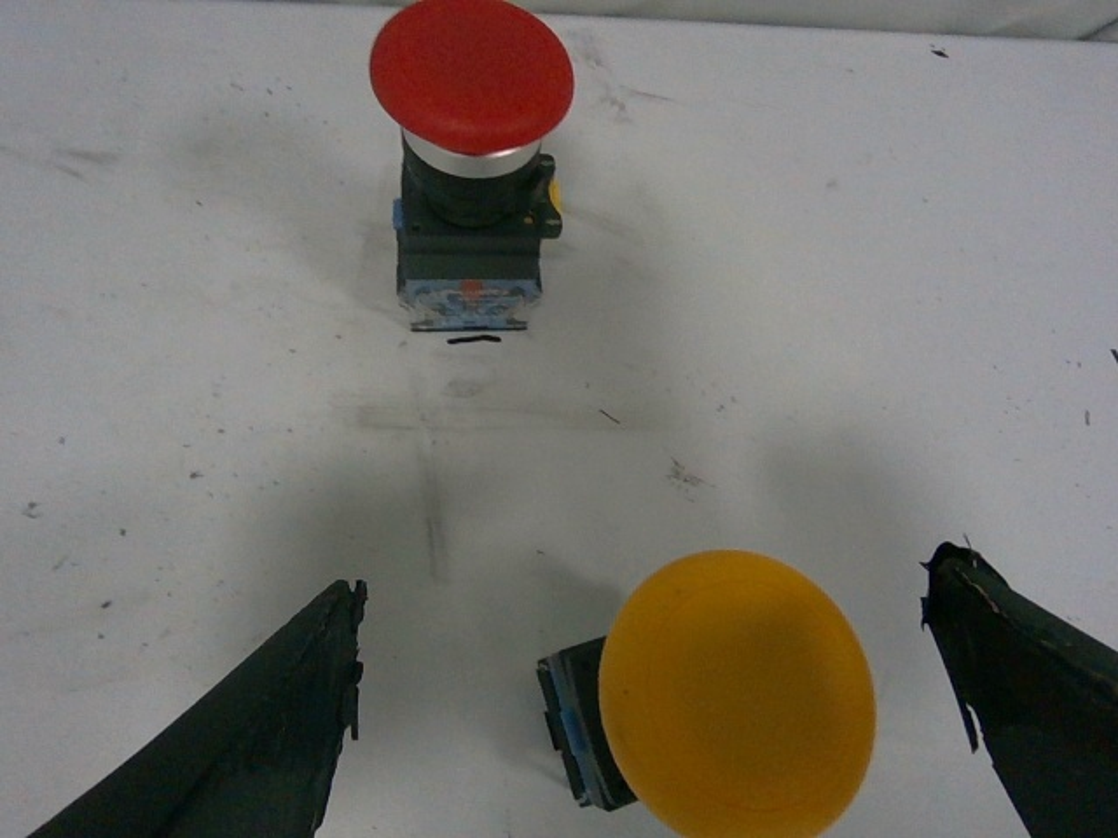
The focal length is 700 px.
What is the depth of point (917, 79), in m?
0.259
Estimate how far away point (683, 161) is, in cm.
22.6
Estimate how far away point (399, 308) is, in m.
0.190
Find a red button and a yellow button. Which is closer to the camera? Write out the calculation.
Red button: pixel (469, 70), depth ≈ 13.0 cm
Yellow button: pixel (734, 688), depth ≈ 9.0 cm
Compare the depths: 9.0 < 13.0
Closer: yellow button
